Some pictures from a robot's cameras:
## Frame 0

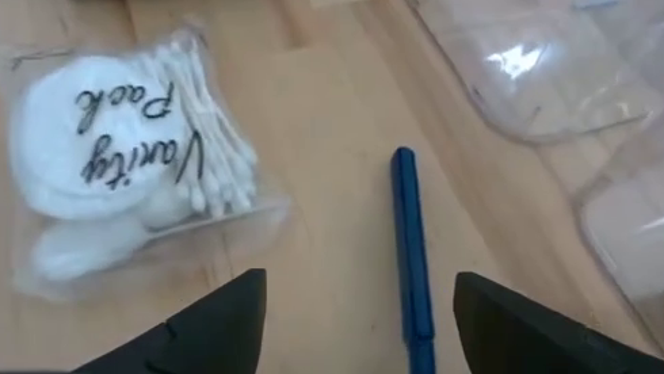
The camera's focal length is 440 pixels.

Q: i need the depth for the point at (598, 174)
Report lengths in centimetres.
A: about 21.0 centimeters
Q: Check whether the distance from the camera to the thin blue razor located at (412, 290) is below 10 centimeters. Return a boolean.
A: false
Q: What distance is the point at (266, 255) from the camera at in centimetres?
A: about 16.8 centimeters
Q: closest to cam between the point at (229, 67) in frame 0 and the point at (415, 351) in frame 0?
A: the point at (415, 351) in frame 0
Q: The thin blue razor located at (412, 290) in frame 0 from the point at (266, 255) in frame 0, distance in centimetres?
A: about 5.7 centimeters
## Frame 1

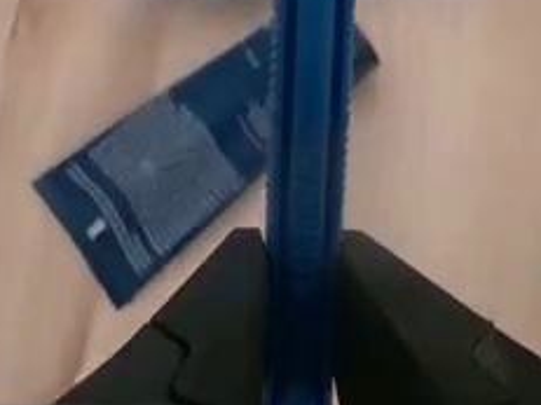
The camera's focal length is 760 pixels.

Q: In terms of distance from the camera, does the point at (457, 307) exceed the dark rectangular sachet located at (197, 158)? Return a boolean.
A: false
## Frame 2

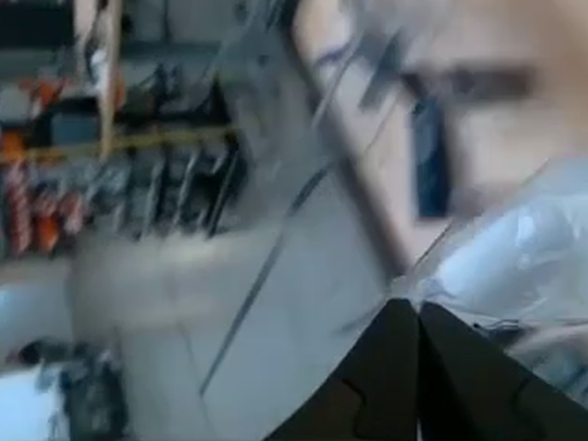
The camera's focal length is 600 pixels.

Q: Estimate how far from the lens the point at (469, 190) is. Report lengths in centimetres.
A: about 46.2 centimeters
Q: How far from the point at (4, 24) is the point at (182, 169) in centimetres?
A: about 266.6 centimeters
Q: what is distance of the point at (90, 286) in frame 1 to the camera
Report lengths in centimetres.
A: about 22.2 centimeters
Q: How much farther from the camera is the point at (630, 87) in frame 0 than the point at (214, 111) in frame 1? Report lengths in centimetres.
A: 3.7 centimeters
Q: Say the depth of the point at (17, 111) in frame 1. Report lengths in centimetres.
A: about 23.0 centimeters
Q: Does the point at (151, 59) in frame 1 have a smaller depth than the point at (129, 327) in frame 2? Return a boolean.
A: true
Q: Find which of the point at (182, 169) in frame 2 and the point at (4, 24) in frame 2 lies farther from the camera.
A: the point at (4, 24) in frame 2
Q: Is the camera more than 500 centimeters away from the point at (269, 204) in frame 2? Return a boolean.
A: false
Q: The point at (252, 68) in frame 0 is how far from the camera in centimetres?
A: about 21.6 centimeters
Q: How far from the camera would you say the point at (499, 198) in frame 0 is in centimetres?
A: about 19.6 centimeters
